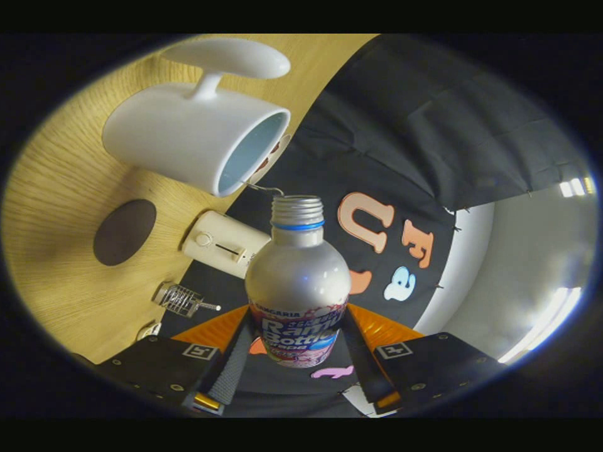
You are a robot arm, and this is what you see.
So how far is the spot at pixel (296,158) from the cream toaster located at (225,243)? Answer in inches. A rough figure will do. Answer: Estimated: 18 inches.
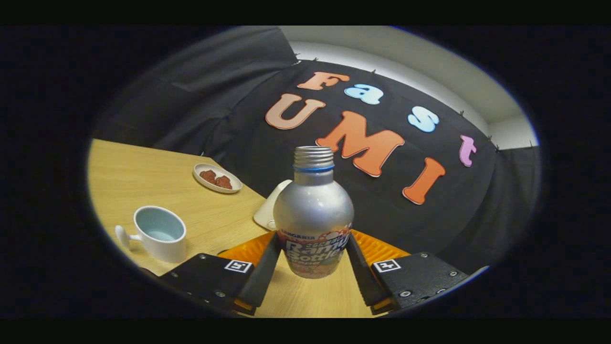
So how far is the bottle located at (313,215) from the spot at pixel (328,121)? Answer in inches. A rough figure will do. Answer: Estimated: 26 inches.
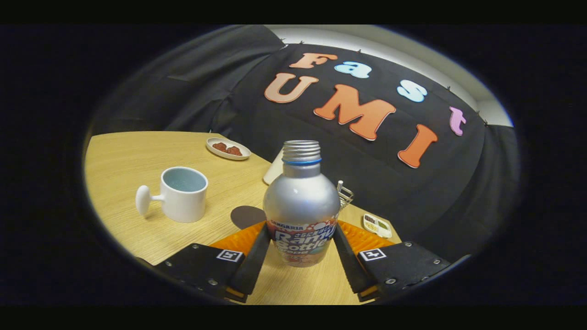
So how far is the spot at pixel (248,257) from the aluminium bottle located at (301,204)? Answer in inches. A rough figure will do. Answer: Estimated: 2 inches.
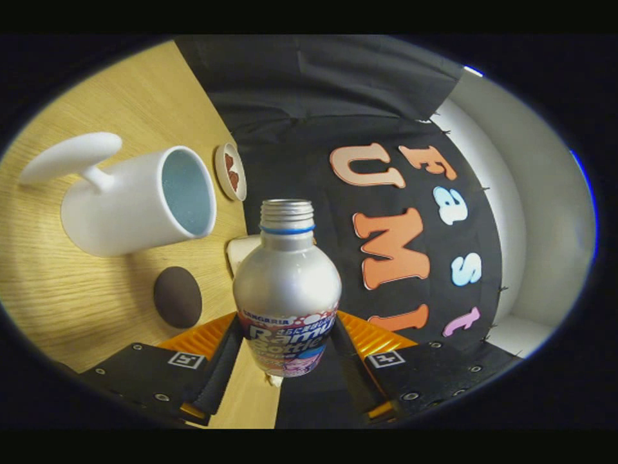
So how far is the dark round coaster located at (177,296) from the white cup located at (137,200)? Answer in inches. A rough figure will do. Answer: Estimated: 6 inches.
